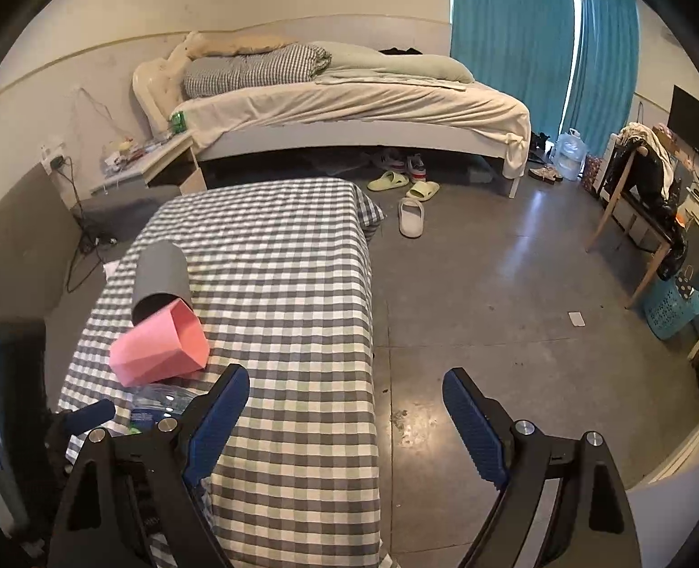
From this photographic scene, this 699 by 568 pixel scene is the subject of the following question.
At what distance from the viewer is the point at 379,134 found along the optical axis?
1.25 metres

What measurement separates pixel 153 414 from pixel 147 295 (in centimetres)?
12.1

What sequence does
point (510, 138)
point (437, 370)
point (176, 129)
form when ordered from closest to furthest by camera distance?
point (437, 370)
point (176, 129)
point (510, 138)

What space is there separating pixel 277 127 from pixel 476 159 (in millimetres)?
1322

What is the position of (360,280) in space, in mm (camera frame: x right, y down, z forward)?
(12, -4, 312)

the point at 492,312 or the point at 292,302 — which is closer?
the point at 292,302

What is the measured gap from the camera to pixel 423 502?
0.52 m

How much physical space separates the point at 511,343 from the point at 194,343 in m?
0.92

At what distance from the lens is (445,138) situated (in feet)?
4.03

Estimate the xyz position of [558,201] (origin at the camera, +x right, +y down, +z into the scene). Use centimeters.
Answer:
(148.9, -60.3, 150.2)

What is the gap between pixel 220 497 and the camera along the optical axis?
0.15m

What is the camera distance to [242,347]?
25.4cm

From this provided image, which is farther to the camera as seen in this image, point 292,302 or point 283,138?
point 283,138

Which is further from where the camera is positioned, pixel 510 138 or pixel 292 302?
pixel 510 138

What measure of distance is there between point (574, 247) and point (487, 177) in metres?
0.70

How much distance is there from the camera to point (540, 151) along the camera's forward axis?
229.3 cm

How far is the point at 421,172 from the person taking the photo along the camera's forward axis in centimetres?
144.7

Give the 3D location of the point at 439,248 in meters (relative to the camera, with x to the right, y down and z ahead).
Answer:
(0.382, -0.152, 1.129)

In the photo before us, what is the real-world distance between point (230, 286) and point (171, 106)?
161.0 cm

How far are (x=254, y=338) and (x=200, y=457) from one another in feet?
0.68

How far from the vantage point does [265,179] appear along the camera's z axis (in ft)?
5.17

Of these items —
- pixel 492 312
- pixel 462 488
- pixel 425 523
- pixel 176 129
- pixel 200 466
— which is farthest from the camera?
pixel 176 129

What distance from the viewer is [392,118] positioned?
1185 mm
